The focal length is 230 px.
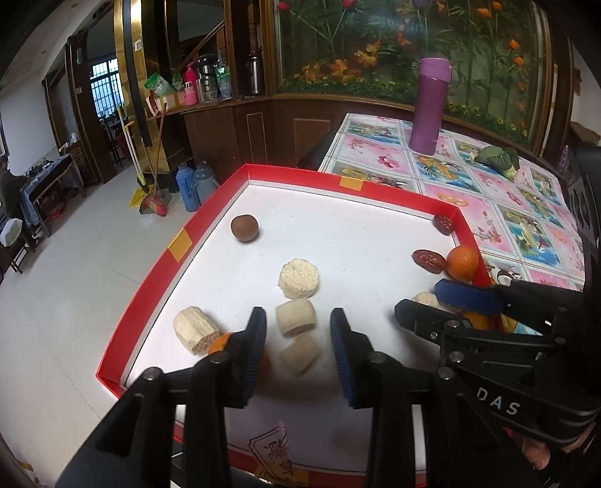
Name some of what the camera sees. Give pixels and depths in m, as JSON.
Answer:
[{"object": "red-walled tray", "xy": [210, 220], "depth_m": 0.211}, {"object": "round rice cake", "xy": [299, 279], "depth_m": 0.158}, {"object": "brown round fruit", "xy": [244, 227], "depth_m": 0.191}]

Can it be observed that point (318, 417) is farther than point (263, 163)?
No

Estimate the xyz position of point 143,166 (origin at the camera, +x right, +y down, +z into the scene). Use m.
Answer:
(-1.412, -0.799, 1.666)

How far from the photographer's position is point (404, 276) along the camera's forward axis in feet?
0.593

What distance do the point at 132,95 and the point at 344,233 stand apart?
2.139 metres

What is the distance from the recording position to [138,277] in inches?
46.07

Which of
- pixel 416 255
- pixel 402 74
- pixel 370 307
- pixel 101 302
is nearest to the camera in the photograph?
pixel 370 307

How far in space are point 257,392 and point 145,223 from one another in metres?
1.878

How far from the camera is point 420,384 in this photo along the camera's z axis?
0.065 m

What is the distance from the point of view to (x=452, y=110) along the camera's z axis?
927 millimetres

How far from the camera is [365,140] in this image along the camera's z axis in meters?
0.427

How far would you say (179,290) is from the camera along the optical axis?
0.167 m

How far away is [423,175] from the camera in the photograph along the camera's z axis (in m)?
0.333

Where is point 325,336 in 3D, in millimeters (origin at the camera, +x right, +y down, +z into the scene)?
(18, 54, 145)

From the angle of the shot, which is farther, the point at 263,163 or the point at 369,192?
the point at 263,163

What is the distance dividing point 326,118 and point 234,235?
4.186 ft

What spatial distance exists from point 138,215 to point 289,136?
1.391m

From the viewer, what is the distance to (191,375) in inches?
2.62
